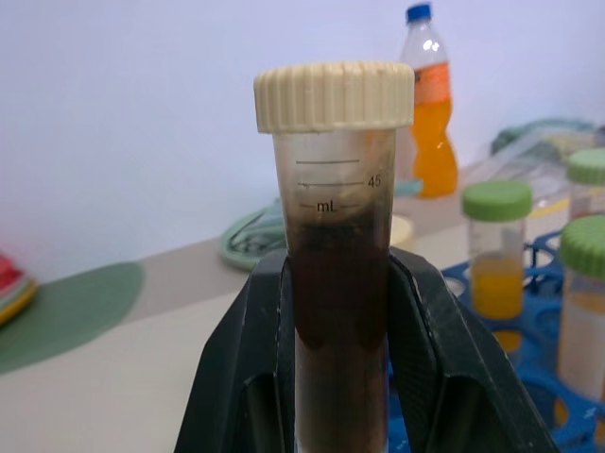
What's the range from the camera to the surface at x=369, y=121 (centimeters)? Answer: 7.0
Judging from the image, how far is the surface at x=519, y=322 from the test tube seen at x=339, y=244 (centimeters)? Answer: 17.7
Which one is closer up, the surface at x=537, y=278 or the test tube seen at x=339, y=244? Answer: test tube seen at x=339, y=244
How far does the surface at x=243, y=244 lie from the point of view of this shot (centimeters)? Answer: 46.7
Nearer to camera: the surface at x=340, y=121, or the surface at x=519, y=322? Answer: surface at x=340, y=121
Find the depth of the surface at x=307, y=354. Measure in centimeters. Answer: 9.3
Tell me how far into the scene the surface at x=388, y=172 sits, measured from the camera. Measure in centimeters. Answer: 7.9
